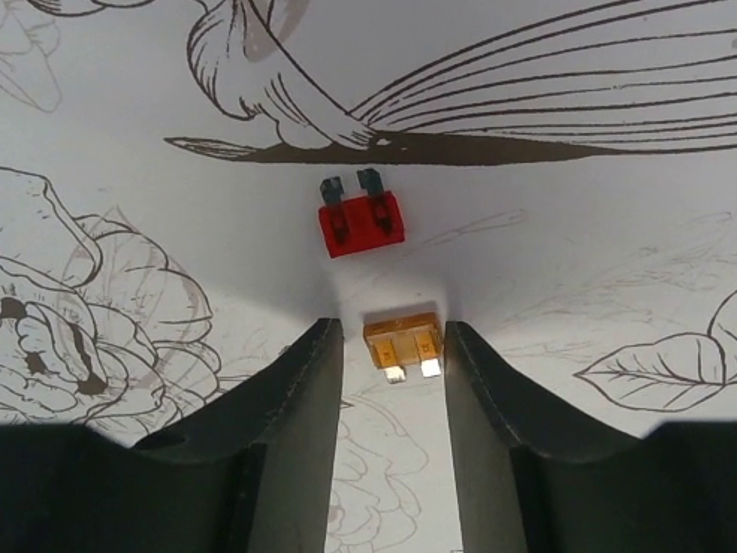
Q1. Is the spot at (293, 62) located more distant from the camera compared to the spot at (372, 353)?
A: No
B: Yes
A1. A

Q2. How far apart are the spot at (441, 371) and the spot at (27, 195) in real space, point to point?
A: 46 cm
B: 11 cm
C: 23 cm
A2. B

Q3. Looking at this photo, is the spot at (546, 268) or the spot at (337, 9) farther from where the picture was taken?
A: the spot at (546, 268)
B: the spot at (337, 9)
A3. A

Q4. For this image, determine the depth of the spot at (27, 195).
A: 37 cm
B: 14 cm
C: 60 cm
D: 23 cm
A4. B

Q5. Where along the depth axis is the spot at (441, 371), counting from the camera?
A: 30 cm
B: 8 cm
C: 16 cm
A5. C

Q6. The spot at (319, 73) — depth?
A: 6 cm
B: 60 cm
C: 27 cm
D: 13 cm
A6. D

